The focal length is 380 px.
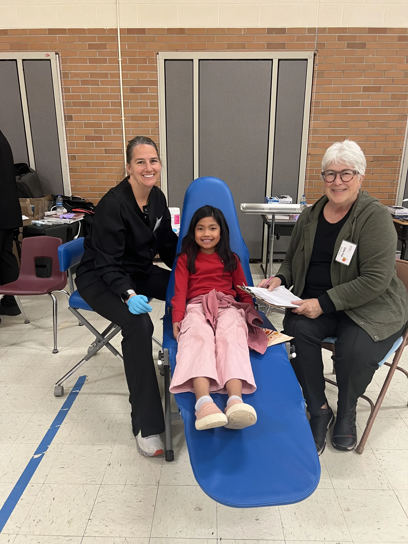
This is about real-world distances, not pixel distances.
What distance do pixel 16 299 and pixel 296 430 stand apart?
8.16 feet

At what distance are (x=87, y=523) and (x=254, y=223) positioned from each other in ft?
12.1

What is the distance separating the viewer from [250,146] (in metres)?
4.35

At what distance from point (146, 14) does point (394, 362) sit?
408 cm

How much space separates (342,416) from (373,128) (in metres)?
3.56

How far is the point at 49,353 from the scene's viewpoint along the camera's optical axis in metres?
2.60

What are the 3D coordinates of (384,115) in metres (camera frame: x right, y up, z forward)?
(1.99, 1.73, 4.18)

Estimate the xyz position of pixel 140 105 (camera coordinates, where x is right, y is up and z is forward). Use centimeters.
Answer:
(-70, 184, 421)

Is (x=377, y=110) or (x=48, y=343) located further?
(x=377, y=110)

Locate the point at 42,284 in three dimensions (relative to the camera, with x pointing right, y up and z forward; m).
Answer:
(-1.14, -0.09, 2.68)

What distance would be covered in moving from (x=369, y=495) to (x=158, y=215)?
65.0 inches

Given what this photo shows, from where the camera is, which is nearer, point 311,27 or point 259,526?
point 259,526

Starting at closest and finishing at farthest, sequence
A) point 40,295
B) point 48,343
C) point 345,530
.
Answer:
point 345,530 → point 48,343 → point 40,295

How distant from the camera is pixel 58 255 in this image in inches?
92.8

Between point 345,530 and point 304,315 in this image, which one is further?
point 304,315

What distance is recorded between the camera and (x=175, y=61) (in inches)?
161

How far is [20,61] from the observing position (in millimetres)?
4141

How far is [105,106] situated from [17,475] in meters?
3.76

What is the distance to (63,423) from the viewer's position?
194 centimetres

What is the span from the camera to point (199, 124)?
430cm

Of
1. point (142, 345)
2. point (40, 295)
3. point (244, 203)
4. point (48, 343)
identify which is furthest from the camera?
point (244, 203)

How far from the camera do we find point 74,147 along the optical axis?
4.37m

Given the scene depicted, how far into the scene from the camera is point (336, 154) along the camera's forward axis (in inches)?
66.7
